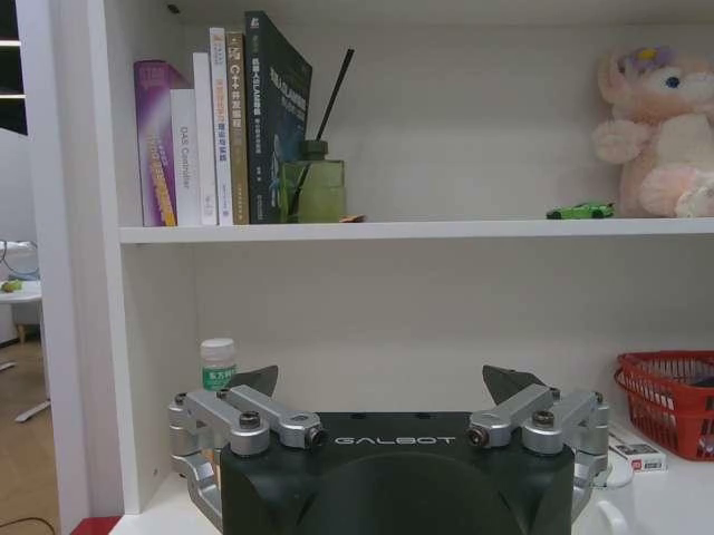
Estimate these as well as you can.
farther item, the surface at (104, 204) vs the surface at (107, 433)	the surface at (107, 433)
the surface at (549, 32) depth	71 cm
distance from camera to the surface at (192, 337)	71 cm
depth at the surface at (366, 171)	73 cm
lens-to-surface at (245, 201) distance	54 cm
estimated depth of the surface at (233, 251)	73 cm
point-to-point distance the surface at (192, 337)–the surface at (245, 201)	29 cm
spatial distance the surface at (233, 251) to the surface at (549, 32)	63 cm
